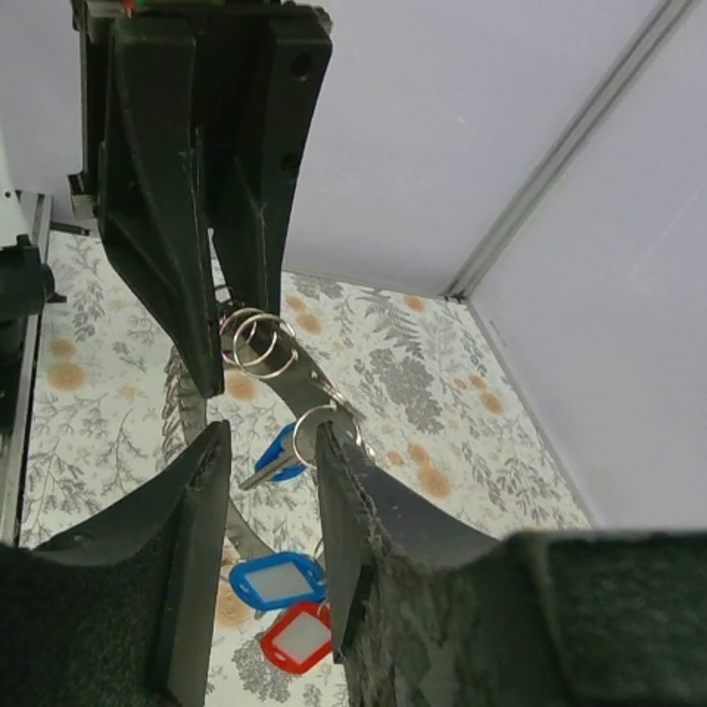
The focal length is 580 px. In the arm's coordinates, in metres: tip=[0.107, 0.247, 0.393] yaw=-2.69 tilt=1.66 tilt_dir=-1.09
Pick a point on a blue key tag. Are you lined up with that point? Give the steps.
Blue key tag: at (280, 581)
Going straight down, the gripper lands: below the picture
Error right in the picture ≈ 0.033 m
Error up in the picture ≈ 0.001 m
Picture right, in the arm's axes = (cos(yaw), sin(yaw)) = (cos(-2.69), sin(-2.69)) = (-0.900, -0.436)
Picture up, in the arm's axes = (-sin(yaw), cos(yaw)) = (0.436, -0.900)
Move = error right × picture right + error up × picture up = 0.033 × (-0.900, -0.436) + 0.001 × (0.436, -0.900) = (-0.029, -0.015) m
New position = tip + move = (0.107, 0.247) + (-0.029, -0.015) = (0.078, 0.232) m
Distance to move = √((-0.029)² + (-0.015)²) = 0.033 m
Lined up (within 0.02 m)? 0.033 ≥ 0.02, so no
